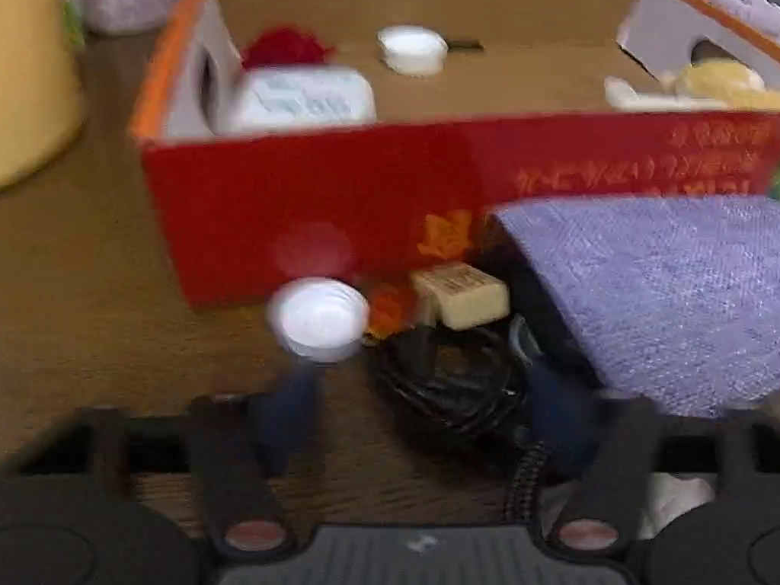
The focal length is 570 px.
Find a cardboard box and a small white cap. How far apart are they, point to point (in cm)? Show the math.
Cardboard box: at (394, 196), depth ≈ 18.1 cm
Small white cap: at (318, 319), depth ≈ 18.2 cm
Gap in the image plane ≈ 4.7 cm
Depth gap = 18.2 - 18.1 = 0.1 cm
Distance = √(gap in the image plane² + depth gap²) = √(4.7² + 0.1²) = 4.7 cm
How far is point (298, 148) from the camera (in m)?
0.160
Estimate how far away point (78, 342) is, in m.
0.177
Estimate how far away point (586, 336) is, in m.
0.144
